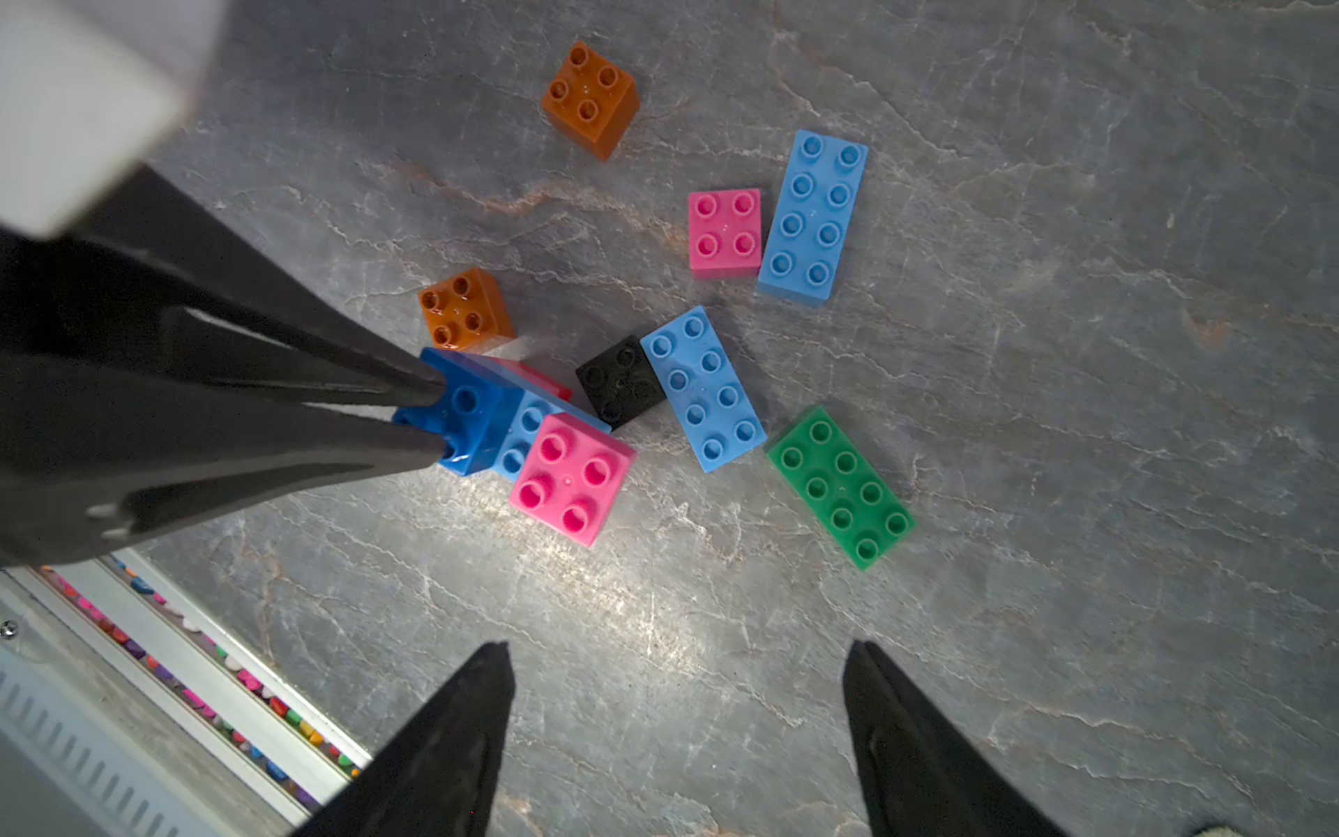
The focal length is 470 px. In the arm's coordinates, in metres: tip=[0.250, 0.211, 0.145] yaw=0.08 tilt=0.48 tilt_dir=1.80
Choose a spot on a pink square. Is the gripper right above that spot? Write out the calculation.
Pink square: pixel (574, 469)
Spot straight below the gripper: (697, 521)
Error right in the image ≈ -0.039 m
Error up in the image ≈ 0.032 m
Image right, in the arm's axes = (cos(yaw), sin(yaw)) = (cos(0.08), sin(0.08)) = (0.997, 0.080)
Image up, in the arm's axes = (-sin(yaw), cos(yaw)) = (-0.080, 0.997)
Move = error right × image right + error up × image up = -0.039 × (0.997, 0.080) + 0.032 × (-0.080, 0.997) = (-0.041, 0.029) m
Target = tip + move = (0.250, 0.211) + (-0.041, 0.029) = (0.209, 0.240) m
Distance to move = √((-0.041)² + 0.029²) = 0.050 m
Lined up (within 0.02 m)? 0.050 ≥ 0.02, so no
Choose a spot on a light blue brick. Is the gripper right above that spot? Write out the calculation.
Light blue brick: pixel (820, 187)
Spot straight below the gripper: (697, 521)
Error right in the image ≈ 0.052 m
Error up in the image ≈ 0.141 m
Image right, in the arm's axes = (cos(yaw), sin(yaw)) = (cos(0.08), sin(0.08)) = (0.997, 0.080)
Image up, in the arm's axes = (-sin(yaw), cos(yaw)) = (-0.080, 0.997)
Move = error right × image right + error up × image up = 0.052 × (0.997, 0.080) + 0.141 × (-0.080, 0.997) = (0.041, 0.145) m
Target = tip + move = (0.250, 0.211) + (0.041, 0.145) = (0.291, 0.356) m
Distance to move = √(0.041² + 0.145²) = 0.151 m
Lined up (within 0.02 m)? 0.151 ≥ 0.02, so no
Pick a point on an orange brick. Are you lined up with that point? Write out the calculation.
Orange brick: pixel (593, 102)
Spot straight below the gripper: (697, 521)
Error right in the image ≈ -0.047 m
Error up in the image ≈ 0.175 m
Image right, in the arm's axes = (cos(yaw), sin(yaw)) = (cos(0.08), sin(0.08)) = (0.997, 0.080)
Image up, in the arm's axes = (-sin(yaw), cos(yaw)) = (-0.080, 0.997)
Move = error right × image right + error up × image up = -0.047 × (0.997, 0.080) + 0.175 × (-0.080, 0.997) = (-0.061, 0.171) m
Target = tip + move = (0.250, 0.211) + (-0.061, 0.171) = (0.189, 0.382) m
Distance to move = √((-0.061)² + 0.171²) = 0.182 m
Lined up (within 0.02 m)? 0.182 ≥ 0.02, so no
